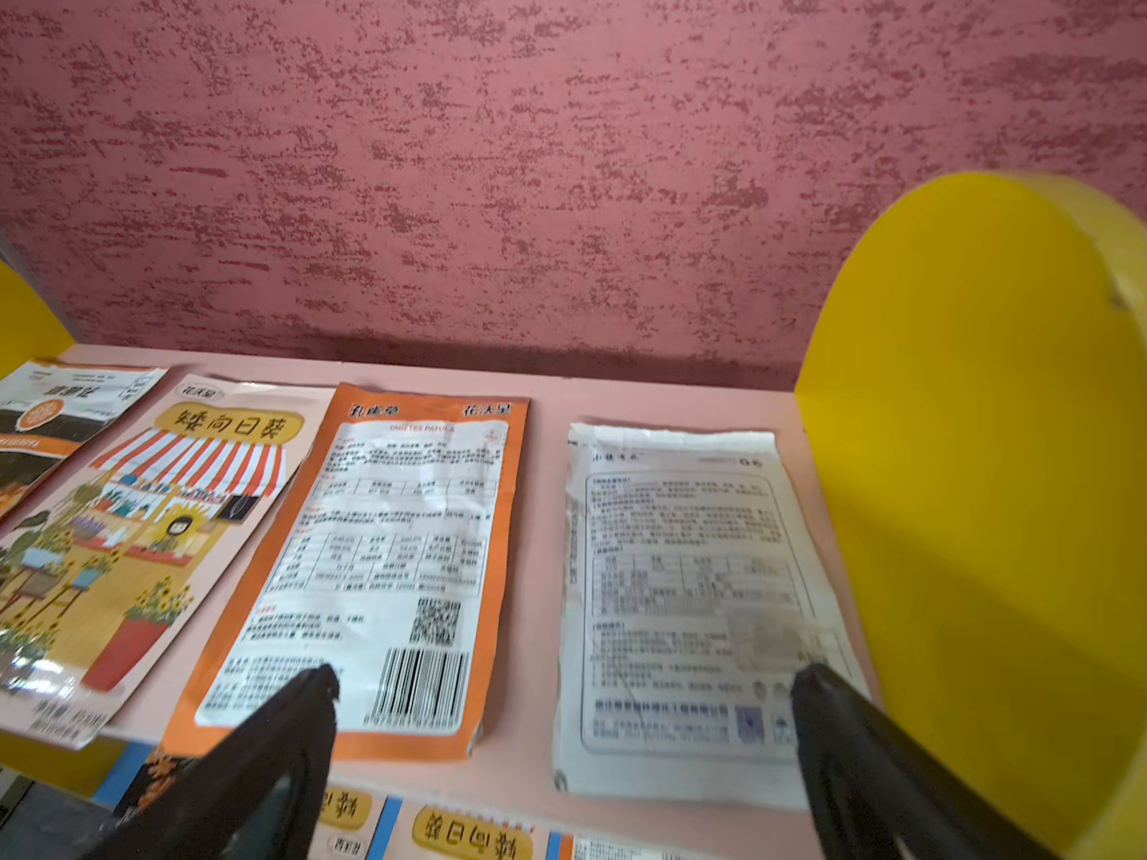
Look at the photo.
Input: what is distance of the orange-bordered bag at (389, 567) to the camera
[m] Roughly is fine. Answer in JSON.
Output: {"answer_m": 0.20}
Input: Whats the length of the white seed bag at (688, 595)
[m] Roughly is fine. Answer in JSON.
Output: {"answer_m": 0.15}
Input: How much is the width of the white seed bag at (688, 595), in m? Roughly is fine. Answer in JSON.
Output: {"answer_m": 0.11}
